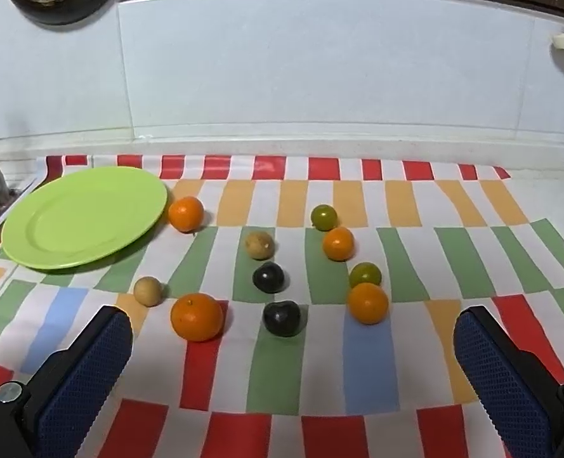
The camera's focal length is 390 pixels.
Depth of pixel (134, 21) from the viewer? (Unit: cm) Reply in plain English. 44.1 centimeters from the camera.
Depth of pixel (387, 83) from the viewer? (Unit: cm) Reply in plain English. That's 48.6 centimeters.
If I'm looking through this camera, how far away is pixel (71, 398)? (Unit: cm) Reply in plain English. Somewhere near 7.3 centimeters.
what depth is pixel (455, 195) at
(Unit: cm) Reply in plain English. That's 47.5 centimeters.
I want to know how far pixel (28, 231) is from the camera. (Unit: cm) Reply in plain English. About 40.4 centimeters from the camera.
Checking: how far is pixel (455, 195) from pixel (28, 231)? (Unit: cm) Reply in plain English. Roughly 54.1 centimeters in a straight line.
